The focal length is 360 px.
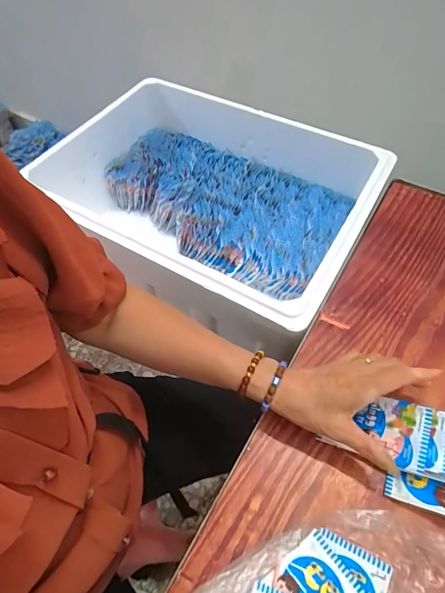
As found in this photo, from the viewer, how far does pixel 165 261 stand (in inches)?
20.62

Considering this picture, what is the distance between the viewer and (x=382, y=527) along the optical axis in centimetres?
33.8

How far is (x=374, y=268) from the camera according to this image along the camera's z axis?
515mm

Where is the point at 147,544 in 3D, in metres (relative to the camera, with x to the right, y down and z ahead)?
(-0.128, 0.424, 0.611)

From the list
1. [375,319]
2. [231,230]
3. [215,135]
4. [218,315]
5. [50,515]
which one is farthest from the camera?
[215,135]

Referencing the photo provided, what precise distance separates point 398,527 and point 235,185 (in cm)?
63.7

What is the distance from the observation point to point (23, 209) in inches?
9.40

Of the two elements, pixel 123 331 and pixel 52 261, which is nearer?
pixel 52 261

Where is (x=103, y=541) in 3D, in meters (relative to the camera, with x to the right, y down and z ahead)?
(-0.118, 0.243, 0.355)

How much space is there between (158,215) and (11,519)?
660mm

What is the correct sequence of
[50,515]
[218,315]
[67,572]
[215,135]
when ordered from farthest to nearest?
[215,135]
[218,315]
[67,572]
[50,515]

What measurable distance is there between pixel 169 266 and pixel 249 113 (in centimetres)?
40.7

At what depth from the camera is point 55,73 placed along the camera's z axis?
0.966m

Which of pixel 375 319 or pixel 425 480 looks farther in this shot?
pixel 375 319

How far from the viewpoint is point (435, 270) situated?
20.33 inches

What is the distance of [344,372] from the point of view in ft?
1.181

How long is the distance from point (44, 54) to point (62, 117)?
0.151 metres

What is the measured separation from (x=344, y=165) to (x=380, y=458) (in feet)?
1.753

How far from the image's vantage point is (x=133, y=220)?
0.857 m

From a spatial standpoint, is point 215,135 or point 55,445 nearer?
point 55,445

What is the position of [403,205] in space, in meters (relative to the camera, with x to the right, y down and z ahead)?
(0.294, -0.149, 0.581)

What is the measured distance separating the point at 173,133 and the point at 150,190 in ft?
0.575

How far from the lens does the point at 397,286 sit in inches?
19.51
